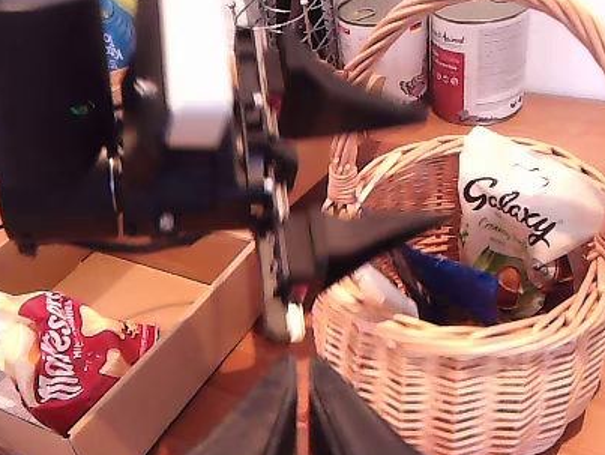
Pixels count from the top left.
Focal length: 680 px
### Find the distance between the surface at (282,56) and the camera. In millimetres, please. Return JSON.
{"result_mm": 333}

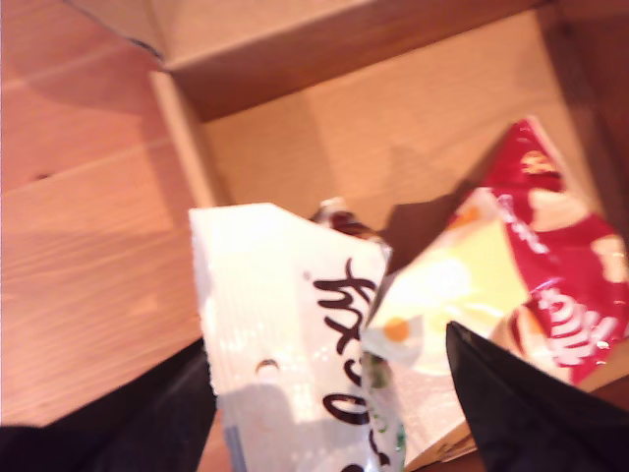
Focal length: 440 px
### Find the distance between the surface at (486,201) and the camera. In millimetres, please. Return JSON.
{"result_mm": 174}

